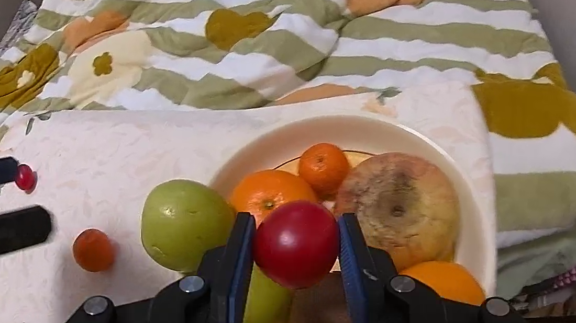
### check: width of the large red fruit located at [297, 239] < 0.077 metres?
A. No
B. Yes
B

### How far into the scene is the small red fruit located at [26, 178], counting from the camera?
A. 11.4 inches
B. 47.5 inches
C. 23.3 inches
A

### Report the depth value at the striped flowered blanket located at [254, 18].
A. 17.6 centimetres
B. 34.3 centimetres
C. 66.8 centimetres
C

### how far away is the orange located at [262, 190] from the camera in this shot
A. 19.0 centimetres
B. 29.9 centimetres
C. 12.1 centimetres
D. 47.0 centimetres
A

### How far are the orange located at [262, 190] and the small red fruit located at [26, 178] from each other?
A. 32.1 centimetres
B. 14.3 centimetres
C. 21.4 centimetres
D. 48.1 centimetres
A

